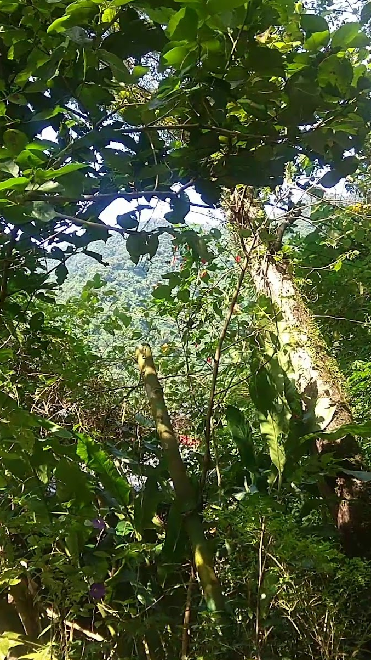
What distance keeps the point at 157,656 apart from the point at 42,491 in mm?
420

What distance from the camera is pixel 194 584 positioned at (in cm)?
118

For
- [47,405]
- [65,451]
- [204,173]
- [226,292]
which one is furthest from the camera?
[226,292]

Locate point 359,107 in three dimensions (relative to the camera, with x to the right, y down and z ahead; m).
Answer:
(0.25, -0.32, 0.75)

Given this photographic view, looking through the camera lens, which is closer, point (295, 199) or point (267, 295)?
point (295, 199)

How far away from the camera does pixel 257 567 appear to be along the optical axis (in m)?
1.14

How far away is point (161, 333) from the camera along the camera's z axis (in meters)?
2.50

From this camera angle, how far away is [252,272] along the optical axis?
2470mm

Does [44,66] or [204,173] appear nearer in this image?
[44,66]

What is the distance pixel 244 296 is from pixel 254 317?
3.03 feet

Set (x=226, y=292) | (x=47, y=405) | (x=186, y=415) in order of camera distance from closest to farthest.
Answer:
(x=47, y=405), (x=186, y=415), (x=226, y=292)

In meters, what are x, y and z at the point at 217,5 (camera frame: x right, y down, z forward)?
(0.03, -0.32, 0.52)

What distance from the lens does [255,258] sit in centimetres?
223

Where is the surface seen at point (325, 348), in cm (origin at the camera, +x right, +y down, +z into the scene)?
(66, 8, 255)

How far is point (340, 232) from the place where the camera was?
2.37 m

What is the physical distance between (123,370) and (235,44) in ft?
5.40

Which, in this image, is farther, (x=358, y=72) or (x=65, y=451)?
(x=65, y=451)

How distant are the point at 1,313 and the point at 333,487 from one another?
1338mm

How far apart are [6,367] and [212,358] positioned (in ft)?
2.41

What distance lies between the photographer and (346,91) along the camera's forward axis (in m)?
0.71

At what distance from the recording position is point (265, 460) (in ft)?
4.85

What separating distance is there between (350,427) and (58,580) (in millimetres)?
675

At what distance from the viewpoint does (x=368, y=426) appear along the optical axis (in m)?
1.15
